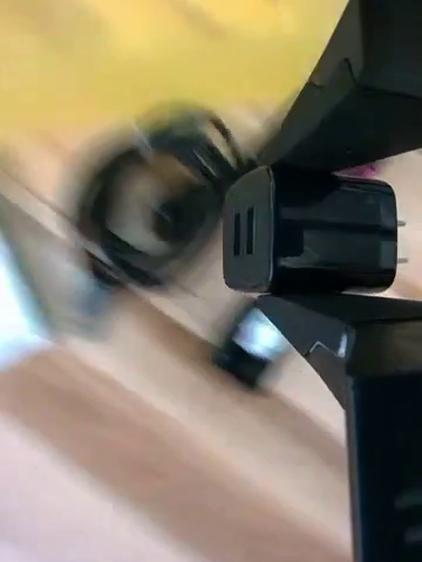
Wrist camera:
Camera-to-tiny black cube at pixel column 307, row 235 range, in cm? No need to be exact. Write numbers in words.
Nine centimetres.
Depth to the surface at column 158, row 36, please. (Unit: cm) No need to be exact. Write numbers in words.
Twenty-four centimetres.
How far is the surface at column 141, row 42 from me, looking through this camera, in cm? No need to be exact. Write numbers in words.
Twenty-four centimetres.
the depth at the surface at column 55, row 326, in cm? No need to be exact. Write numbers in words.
Twenty-one centimetres.
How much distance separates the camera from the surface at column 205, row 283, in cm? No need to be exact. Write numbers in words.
Twenty-two centimetres.
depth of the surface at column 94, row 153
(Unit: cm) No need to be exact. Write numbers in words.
Twenty-two centimetres.
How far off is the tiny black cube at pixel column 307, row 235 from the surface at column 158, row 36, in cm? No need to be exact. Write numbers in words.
Twenty-three centimetres.
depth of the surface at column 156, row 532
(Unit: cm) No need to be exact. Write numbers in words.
Twenty centimetres.
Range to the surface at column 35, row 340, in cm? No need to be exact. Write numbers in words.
Twenty centimetres.
